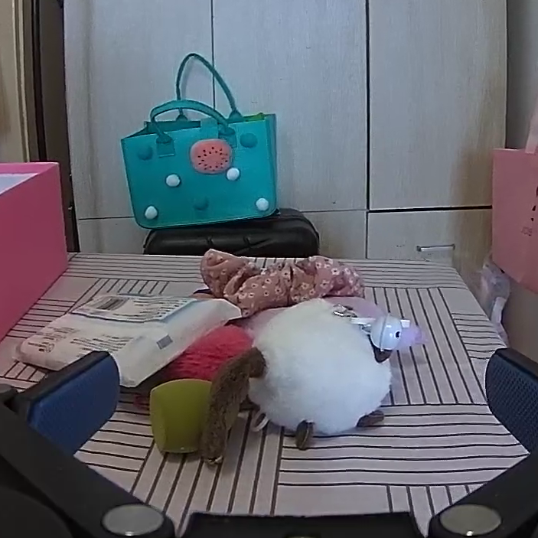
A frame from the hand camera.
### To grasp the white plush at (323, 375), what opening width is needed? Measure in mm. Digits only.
70

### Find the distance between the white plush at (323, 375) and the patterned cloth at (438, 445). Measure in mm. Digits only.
79

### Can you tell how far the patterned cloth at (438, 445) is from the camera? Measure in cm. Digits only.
29.6

